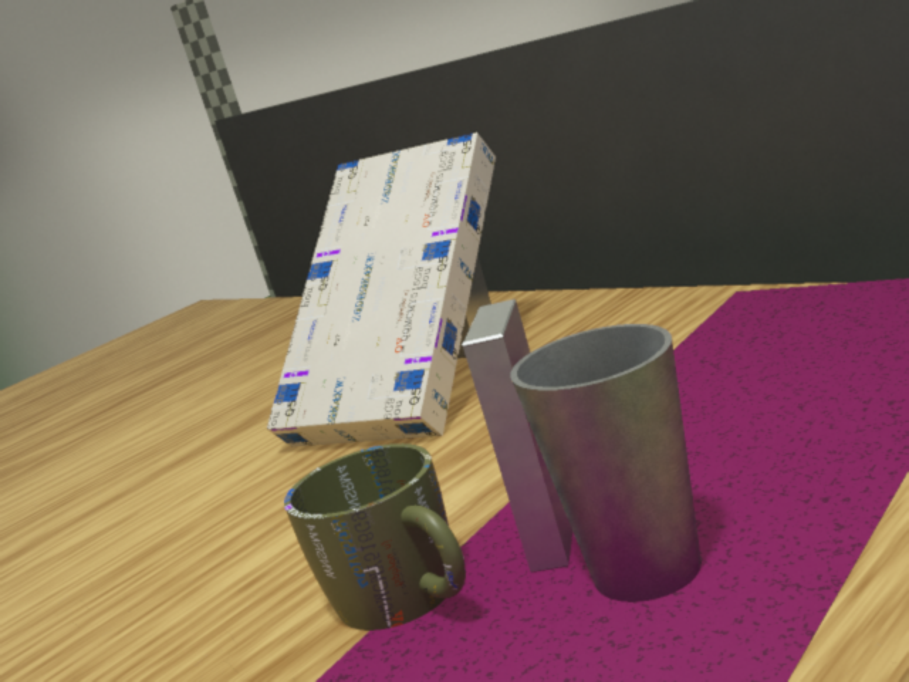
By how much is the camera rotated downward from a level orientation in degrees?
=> 16°
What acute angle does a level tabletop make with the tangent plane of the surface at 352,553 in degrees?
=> 87°
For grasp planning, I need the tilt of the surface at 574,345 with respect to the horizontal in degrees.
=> 83°
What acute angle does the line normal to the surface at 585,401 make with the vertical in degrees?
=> 85°
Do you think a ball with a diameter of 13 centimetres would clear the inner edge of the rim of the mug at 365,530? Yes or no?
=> No
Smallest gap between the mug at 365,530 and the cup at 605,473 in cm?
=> 5 centimetres
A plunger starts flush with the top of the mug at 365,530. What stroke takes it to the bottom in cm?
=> 7 centimetres
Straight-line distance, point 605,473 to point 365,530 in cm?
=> 12 centimetres
